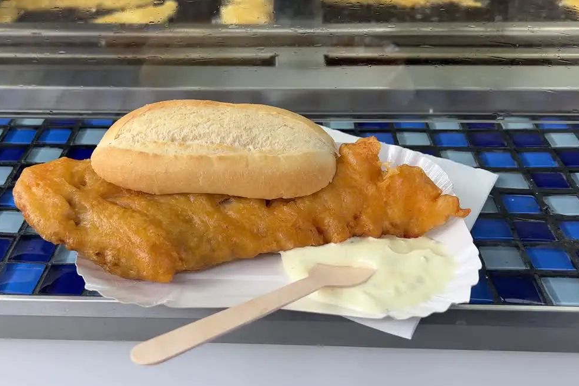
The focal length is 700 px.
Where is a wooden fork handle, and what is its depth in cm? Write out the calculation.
Position in the image: (220, 324)
Edges: (132, 360), (320, 281)
Apparent size = sqrt((320 - 132)**2 + (360 - 281)**2) = 204 px
Real size ~ 8.9 cm
Depth = focal length * real size / apparent size = 700 * 8.9 / 204 = 30.5 cm
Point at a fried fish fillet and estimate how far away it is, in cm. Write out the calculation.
Position in the image: (225, 218)
Edges: (28, 221), (468, 210)
Apparent size = sqrt((468 - 28)**2 + (221 - 210)**2) = 440 px
Real size ~ 22.8 cm
Depth = focal length * real size / apparent size = 700 * 22.8 / 440 = 36.3 cm
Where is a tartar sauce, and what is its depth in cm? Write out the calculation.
Position in the image: (390, 277)
Edges: (284, 268), (453, 273)
Apparent size = sqrt((453 - 284)**2 + (273 - 268)**2) = 169 px
Real size ~ 8.4 cm
Depth = focal length * real size / apparent size = 700 * 8.4 / 169 = 34.8 cm
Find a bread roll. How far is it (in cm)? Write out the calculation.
Position in the image: (216, 151)
Edges: (96, 148), (334, 155)
Apparent size = sqrt((334 - 96)**2 + (155 - 148)**2) = 238 px
Real size ~ 12.7 cm
Depth = focal length * real size / apparent size = 700 * 12.7 / 238 = 37.4 cm
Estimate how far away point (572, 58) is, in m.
0.494
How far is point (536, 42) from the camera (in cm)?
50.0
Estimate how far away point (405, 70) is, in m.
0.508
